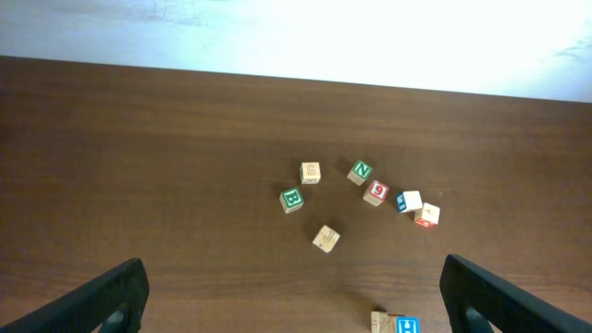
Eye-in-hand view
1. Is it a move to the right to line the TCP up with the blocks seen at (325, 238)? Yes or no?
yes
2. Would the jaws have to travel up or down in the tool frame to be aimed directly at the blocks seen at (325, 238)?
down
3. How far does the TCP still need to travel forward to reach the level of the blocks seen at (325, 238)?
roughly 31.3 centimeters
